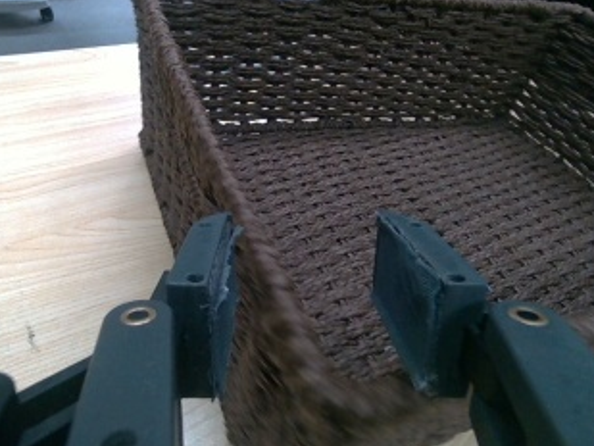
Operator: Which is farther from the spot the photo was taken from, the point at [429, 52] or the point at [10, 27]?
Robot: the point at [10, 27]
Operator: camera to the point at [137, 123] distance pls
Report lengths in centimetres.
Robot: about 33.4cm
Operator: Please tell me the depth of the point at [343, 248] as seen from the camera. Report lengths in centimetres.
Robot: about 26.6cm
